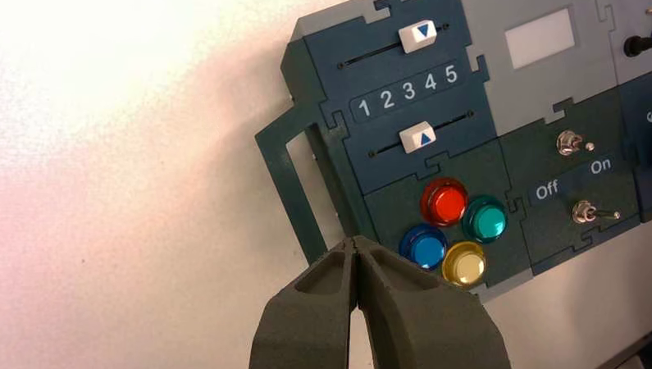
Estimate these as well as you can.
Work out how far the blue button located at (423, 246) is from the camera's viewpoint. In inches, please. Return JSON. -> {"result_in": 9.1}
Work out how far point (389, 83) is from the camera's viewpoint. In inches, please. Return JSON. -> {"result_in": 8.7}
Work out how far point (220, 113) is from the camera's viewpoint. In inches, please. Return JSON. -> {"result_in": 11.4}
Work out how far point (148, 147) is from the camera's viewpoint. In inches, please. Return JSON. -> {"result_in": 11.1}
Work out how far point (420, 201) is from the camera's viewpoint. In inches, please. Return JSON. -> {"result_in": 9.2}
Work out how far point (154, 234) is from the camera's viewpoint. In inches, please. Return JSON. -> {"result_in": 11.5}
